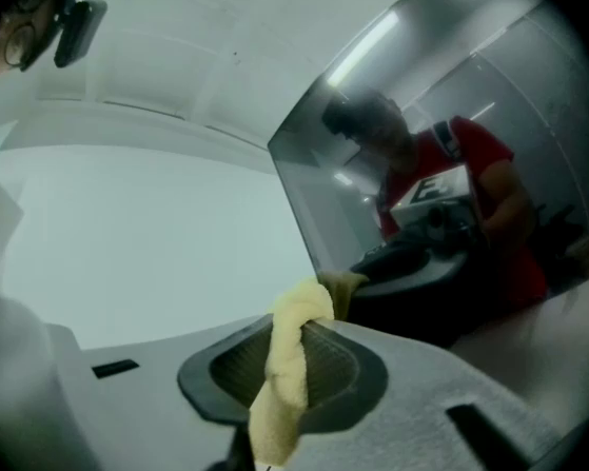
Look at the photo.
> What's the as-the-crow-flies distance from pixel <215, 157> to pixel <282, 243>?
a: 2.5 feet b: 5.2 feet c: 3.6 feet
b
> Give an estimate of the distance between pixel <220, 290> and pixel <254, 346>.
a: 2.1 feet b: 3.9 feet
b
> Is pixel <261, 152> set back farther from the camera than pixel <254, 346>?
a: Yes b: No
a
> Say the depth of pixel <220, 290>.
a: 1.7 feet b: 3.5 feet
b
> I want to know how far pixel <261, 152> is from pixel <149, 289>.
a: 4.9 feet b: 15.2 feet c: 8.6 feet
c
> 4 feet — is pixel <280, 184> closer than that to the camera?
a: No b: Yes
a
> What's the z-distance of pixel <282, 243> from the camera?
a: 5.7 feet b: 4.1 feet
a
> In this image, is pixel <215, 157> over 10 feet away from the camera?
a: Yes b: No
b
